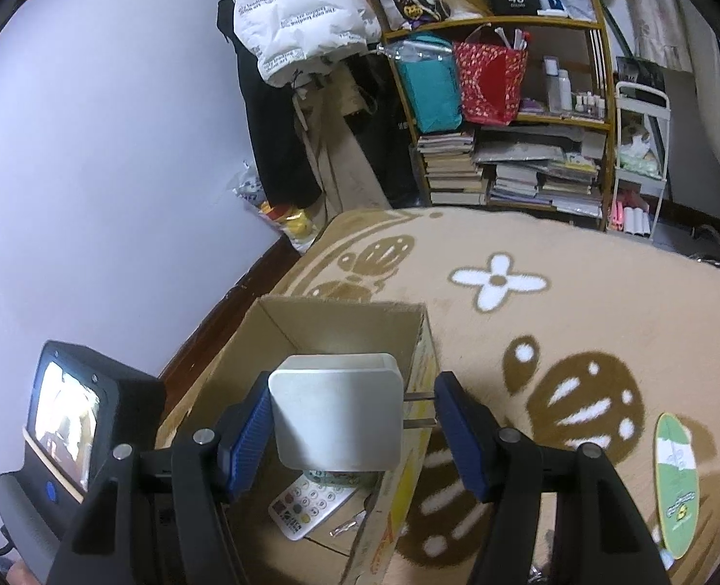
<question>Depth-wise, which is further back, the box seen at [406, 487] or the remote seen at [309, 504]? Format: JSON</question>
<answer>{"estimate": "remote"}</answer>
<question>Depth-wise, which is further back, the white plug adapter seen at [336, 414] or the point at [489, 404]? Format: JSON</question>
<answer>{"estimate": "point at [489, 404]"}</answer>
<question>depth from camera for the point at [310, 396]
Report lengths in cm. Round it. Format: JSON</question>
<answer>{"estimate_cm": 10}</answer>
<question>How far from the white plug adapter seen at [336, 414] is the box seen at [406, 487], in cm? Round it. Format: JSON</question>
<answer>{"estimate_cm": 11}</answer>
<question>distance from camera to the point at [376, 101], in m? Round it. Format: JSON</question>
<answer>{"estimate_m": 0.94}</answer>
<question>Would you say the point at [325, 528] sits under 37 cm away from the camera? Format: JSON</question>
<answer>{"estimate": true}</answer>
